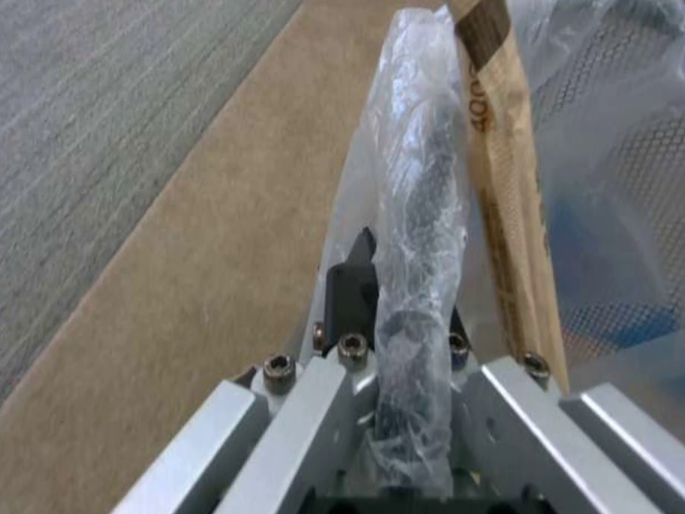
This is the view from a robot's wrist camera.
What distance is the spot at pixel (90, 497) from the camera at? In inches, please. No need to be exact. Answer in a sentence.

The distance between the lens and the spot at pixel (90, 497) is 13 inches.

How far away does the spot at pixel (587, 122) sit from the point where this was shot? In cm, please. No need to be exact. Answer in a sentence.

The distance between the lens and the spot at pixel (587, 122) is 14 centimetres.

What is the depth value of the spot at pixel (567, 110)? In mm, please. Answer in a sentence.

The camera is separated from the spot at pixel (567, 110) by 136 millimetres.

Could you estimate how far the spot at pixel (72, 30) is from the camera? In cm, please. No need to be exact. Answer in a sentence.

The spot at pixel (72, 30) appears at a camera distance of 72 centimetres.

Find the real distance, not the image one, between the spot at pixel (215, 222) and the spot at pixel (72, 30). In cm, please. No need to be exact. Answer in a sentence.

The real-world distance between the spot at pixel (215, 222) and the spot at pixel (72, 30) is approximately 51 centimetres.

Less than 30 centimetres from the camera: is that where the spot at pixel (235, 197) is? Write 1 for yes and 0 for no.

0

